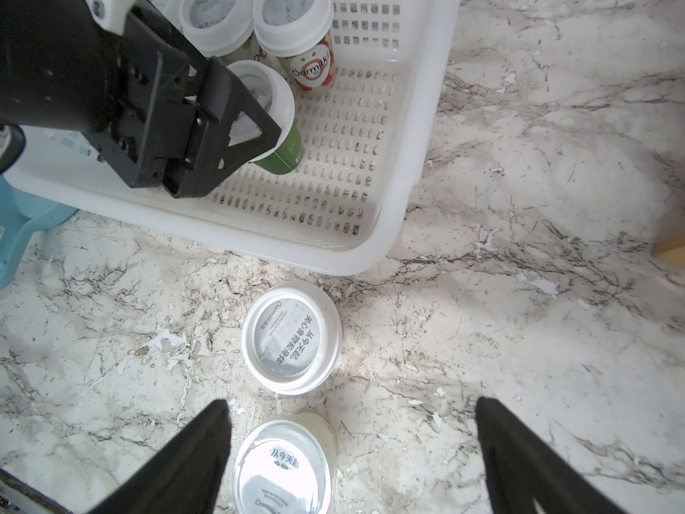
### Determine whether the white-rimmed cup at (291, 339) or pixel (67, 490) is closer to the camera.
The white-rimmed cup at (291, 339) is in front.

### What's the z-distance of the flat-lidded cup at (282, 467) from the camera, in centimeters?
Roughly 19.9 cm.

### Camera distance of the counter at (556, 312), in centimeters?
Somewhere near 23.4 cm.

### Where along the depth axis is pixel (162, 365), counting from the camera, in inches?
Pixel (162, 365) sits about 11.7 in away.

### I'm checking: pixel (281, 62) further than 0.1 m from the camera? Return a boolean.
true

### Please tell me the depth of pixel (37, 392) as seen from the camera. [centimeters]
Around 32.4 cm.

